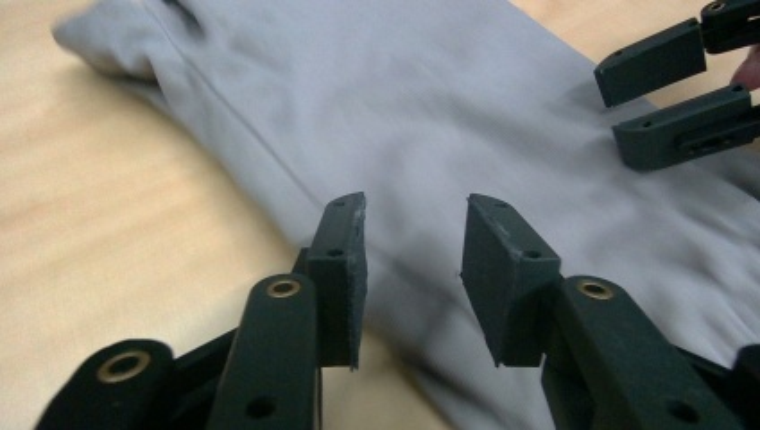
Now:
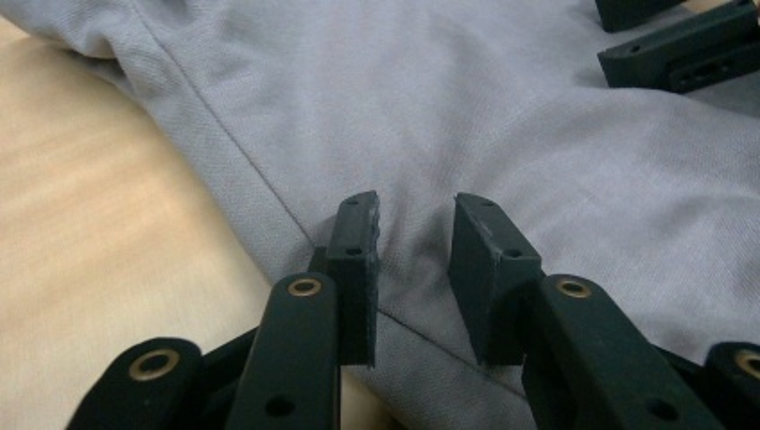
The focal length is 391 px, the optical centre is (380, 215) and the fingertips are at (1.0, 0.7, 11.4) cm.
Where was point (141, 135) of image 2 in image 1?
[168, 144]
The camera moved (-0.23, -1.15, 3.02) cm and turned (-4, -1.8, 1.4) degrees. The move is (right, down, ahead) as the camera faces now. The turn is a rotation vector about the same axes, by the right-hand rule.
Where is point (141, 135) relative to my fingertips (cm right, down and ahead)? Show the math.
Match in image 1: (168, 144)
Lens distortion: small
With the camera's turn undone = (168, 144) rotated by (4, 1.8, -1.4) degrees = (179, 122)
Shift in x = 179 - 141 = 38 px
Pixels from centre = 179 - 380 = -201 px
Depth = (focal length * move right - pixels from centre * move ahead) / shift = (391 * (-0.23) - (-201) * 3.02) / 38 = (-89.93 - (-607.02)) / 38 = 517.09 / 38 = 13.6 cm
Right of the camera = (x - centre x) * depth / focal length = (141 - 380) * 13.6 / 391 = -8.3 cm
Down from the camera = (y - centre y) * depth / focal length = (135 - 215) * 13.6 / 391 = -2.8 cm
Offset = (right, down, depth) - fingertips = (-8.3, -2.8, 13.6) - (1.0, 0.7, 11.4) = (-9.3, -3.5, 2.2) cm
Is that point where the fingertips would close? no
